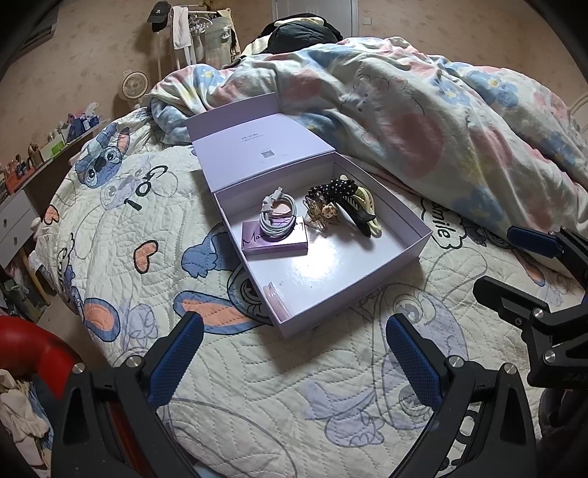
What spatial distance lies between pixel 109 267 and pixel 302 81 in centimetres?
54.1

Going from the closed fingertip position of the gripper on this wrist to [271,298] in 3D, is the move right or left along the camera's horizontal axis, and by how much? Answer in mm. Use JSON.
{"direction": "left", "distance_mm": 21}

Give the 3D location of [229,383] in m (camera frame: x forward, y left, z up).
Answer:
(0.203, 0.068, -0.144)

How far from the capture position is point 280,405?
0.192 meters

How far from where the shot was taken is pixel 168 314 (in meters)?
0.253

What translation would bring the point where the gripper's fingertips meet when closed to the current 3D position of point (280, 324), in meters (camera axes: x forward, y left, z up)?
(0.064, 0.011, -0.033)

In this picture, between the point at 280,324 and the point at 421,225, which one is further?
the point at 421,225

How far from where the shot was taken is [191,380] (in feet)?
0.652

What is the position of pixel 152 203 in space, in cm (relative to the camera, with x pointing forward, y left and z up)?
(39.4, 29.0, 9.4)

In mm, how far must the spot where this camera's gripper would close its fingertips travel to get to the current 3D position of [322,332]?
130

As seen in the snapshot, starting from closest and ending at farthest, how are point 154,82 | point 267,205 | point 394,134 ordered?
point 267,205
point 394,134
point 154,82

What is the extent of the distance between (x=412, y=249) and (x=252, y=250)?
0.674ft

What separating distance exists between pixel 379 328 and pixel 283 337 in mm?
112

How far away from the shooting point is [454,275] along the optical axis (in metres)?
0.271

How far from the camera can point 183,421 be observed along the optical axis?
6.53 inches

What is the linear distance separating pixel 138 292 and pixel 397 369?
35.9 cm

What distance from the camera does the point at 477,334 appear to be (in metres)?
0.215

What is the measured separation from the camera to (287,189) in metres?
0.376

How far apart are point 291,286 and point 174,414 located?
21.3cm

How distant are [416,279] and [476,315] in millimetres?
114

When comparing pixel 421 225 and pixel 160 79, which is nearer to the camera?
pixel 421 225

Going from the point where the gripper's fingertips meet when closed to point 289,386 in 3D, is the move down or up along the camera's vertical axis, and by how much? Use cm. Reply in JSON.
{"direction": "down", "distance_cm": 10.9}

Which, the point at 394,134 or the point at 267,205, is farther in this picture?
the point at 394,134

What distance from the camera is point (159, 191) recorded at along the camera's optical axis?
413 mm

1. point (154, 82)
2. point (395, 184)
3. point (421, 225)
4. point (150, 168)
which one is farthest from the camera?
point (154, 82)

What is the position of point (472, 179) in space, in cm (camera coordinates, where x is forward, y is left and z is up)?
(28.4, -31.0, 12.0)

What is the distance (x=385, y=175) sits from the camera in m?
0.401
